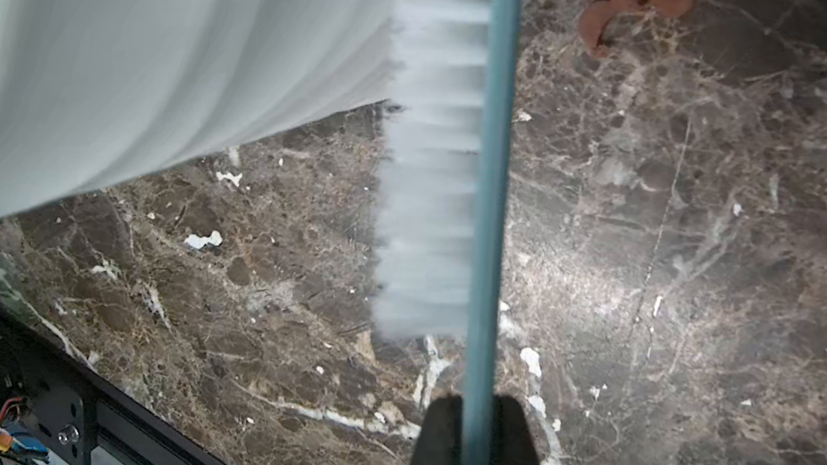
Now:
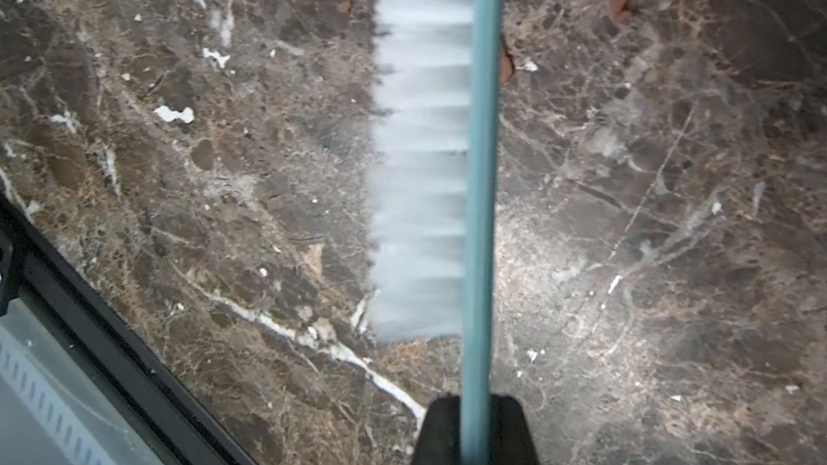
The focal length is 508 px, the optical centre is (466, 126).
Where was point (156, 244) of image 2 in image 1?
[214, 366]
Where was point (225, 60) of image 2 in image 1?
[238, 179]
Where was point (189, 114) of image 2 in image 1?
[216, 237]
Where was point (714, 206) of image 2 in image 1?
[735, 208]
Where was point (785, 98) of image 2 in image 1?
[776, 88]
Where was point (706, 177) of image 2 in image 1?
[719, 182]
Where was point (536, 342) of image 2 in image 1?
[596, 379]
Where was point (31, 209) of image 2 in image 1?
[91, 359]
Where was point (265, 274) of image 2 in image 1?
[322, 371]
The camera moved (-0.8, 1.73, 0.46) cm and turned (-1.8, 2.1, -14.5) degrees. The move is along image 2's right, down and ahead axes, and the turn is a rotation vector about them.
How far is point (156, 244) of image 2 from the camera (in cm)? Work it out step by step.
Same point in image 1: (214, 366)
Lens distortion: small, but non-square pixels can throw off triangulation
Estimated depth ≈ 29.6 cm
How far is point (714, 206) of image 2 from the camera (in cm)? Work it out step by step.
Same point in image 1: (735, 208)
Lens distortion: small
With the camera's turn undone = (735, 208) rotated by (1.8, -2.1, 14.5) degrees = (684, 251)
Disparity in y = 251 − 206 = 45 px
Pixels from centre = 251 − 126 = 125 px
Depth = (focal length × move down − pixels from centre × move ahead) / disparity = (508 × 1.73 − 125 × 0.46) / 45 = (878.84 − 57.5) / 45 = 821.34 / 45 = 18.3 cm
